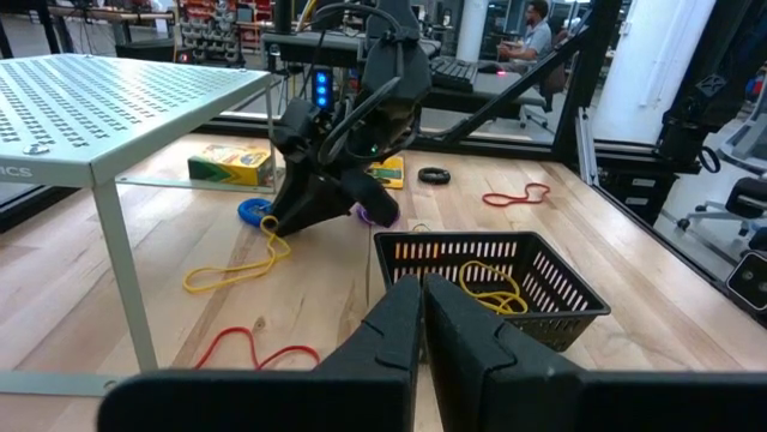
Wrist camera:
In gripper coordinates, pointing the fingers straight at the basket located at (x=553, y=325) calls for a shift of 106 mm to the right and 108 mm down.
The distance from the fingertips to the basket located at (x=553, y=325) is 202 mm.
